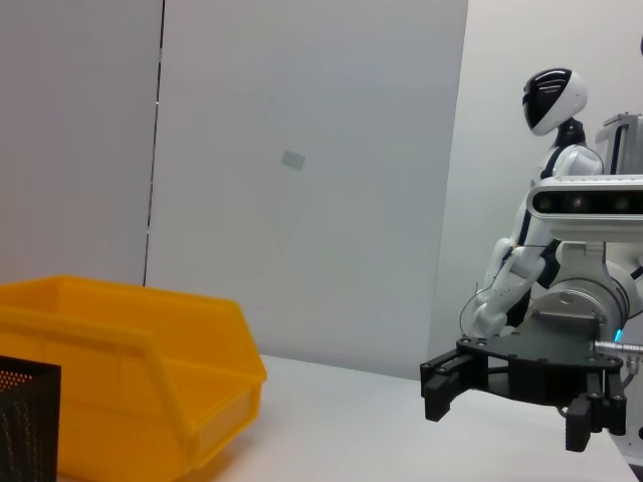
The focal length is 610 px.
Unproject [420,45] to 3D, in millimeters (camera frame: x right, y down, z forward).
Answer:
(134, -252, 782)

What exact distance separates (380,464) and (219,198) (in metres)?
0.440

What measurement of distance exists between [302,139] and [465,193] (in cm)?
174.3

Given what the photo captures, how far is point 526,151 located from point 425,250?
5.812 ft

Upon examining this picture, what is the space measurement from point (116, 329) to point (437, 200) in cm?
49.1

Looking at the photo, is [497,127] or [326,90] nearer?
[326,90]

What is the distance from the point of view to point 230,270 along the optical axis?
842 millimetres

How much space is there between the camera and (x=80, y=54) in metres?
0.674

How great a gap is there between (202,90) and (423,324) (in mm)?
431

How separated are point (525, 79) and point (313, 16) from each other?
5.939 feet

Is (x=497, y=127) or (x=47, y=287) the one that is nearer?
(x=47, y=287)

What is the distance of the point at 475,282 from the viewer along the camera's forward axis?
245.9cm

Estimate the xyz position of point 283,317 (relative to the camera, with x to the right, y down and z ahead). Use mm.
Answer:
(-42, 101, 833)

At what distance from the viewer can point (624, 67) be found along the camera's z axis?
7.696 feet

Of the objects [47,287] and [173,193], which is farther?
[173,193]

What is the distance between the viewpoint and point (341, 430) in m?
0.594

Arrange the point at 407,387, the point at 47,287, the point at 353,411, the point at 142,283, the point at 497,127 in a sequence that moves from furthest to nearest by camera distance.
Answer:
the point at 497,127, the point at 142,283, the point at 407,387, the point at 353,411, the point at 47,287

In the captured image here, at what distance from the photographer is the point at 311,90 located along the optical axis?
0.807m

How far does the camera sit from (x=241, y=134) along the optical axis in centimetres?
82.6

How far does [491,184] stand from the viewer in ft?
7.943

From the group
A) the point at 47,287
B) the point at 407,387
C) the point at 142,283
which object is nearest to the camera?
the point at 47,287

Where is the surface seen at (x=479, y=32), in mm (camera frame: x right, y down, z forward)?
(642, -825, 2406)

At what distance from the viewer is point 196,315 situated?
0.544 metres
